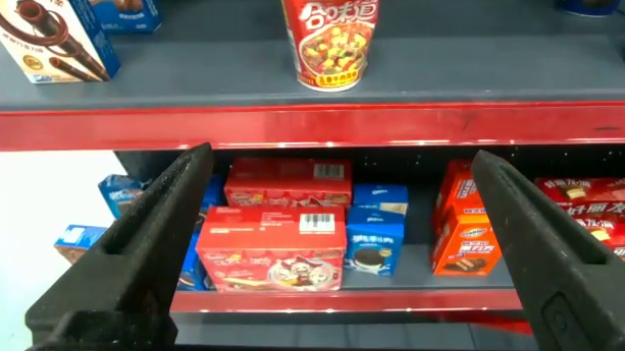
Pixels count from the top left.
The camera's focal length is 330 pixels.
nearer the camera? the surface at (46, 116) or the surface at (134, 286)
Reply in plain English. The surface at (134, 286), I think.
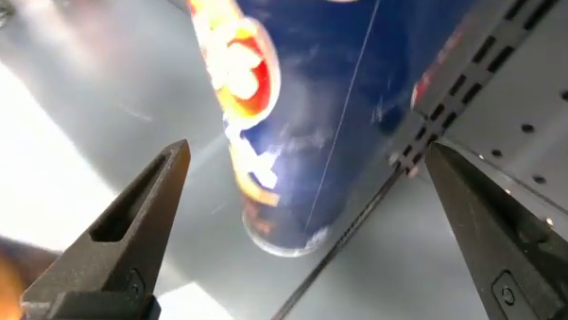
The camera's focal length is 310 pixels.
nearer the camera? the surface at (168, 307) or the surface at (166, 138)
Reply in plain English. The surface at (168, 307), I think.
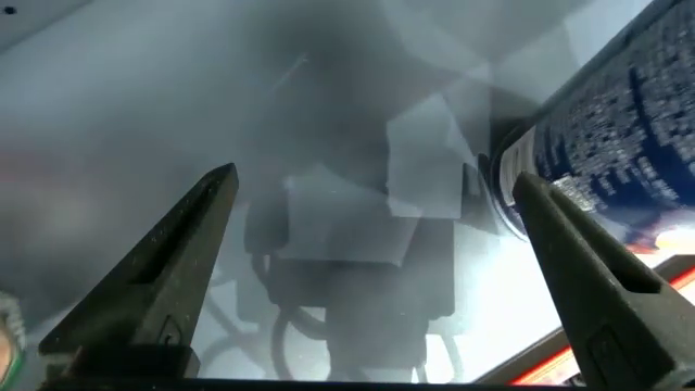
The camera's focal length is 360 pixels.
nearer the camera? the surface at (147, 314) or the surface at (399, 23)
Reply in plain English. The surface at (147, 314), I think.
